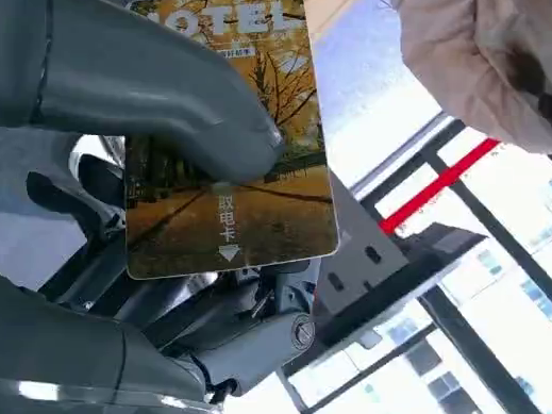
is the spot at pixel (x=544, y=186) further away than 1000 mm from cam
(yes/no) yes
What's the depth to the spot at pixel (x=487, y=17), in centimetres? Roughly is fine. 81 cm, roughly.
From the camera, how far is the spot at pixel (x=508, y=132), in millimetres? The spot at pixel (x=508, y=132) sits about 846 mm away.
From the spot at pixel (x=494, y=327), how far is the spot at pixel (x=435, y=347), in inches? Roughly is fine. Close to 17 in.
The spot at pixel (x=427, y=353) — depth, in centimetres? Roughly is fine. Roughly 335 cm from the viewpoint.
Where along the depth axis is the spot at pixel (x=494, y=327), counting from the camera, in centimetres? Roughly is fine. It's about 315 cm away.
